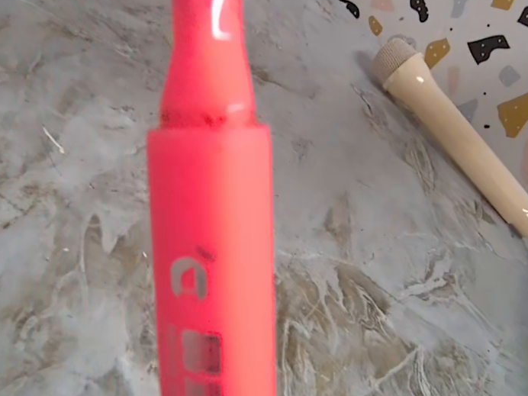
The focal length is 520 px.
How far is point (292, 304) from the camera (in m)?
0.300
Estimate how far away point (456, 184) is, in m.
0.518
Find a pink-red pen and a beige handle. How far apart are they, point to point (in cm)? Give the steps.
Pink-red pen: at (207, 143), depth ≈ 5.6 cm
Beige handle: at (411, 83), depth ≈ 53.2 cm
Gap across the image ≈ 21.8 cm
Depth gap = 53.2 − 5.6 = 47.6 cm
Distance = √(gap across the image² + depth gap²) = √(21.8² + 47.6²) = 52.4 cm
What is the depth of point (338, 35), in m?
0.588
